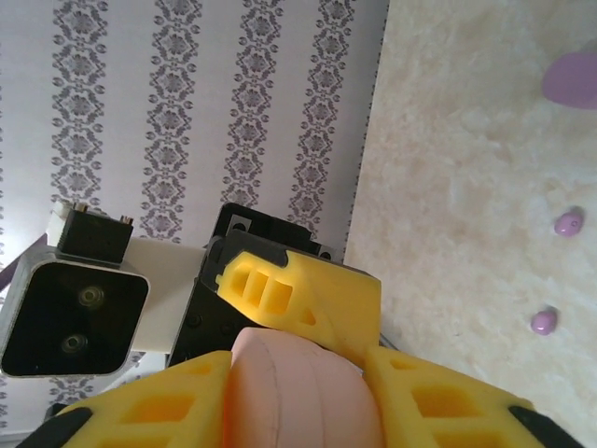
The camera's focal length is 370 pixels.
For this image, determine the depth of the table near [448, 187]. Report lengths in mm. Leave out the unit. 461
For this image, determine the depth of the point at [401, 105]. Report lengths in mm. Leave out the unit. 570
For this image, determine the depth of the point at [527, 147]. Report lengths in mm. Leave out the unit. 361
For this image, determine the depth of the point at [465, 352]. Report lengths in mm. Leave out the unit. 415
